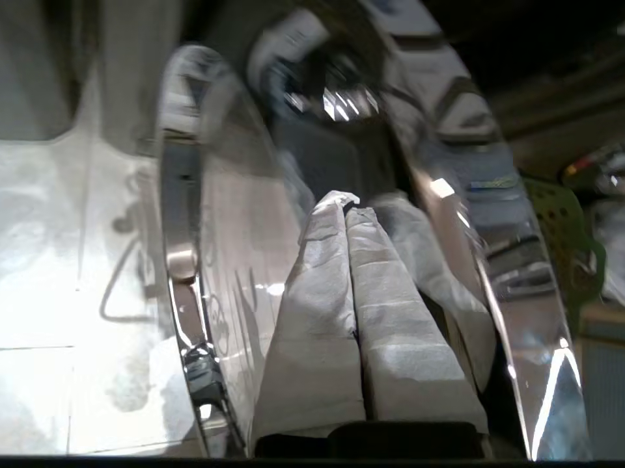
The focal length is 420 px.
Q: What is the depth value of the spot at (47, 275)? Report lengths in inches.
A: 31.3 inches
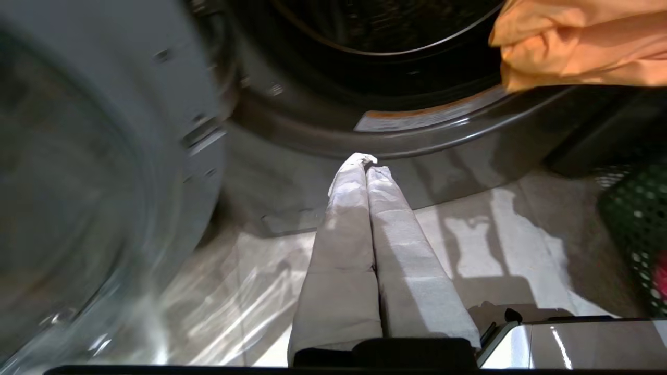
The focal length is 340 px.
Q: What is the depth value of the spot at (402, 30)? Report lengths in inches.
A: 17.7 inches
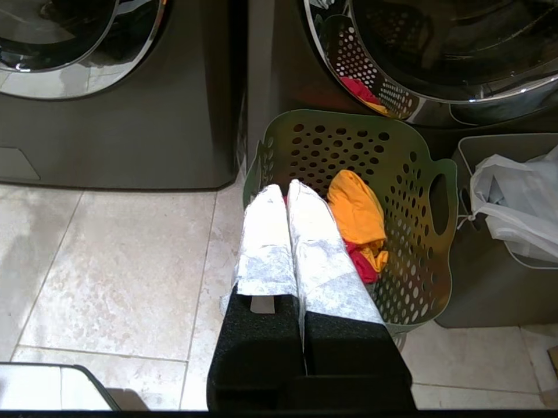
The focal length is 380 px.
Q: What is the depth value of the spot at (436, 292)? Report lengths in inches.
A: 21.1 inches
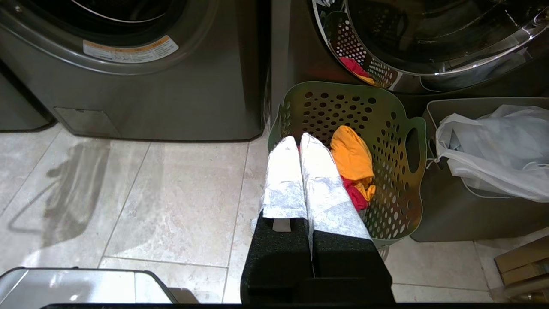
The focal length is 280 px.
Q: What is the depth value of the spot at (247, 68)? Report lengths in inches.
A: 27.7 inches
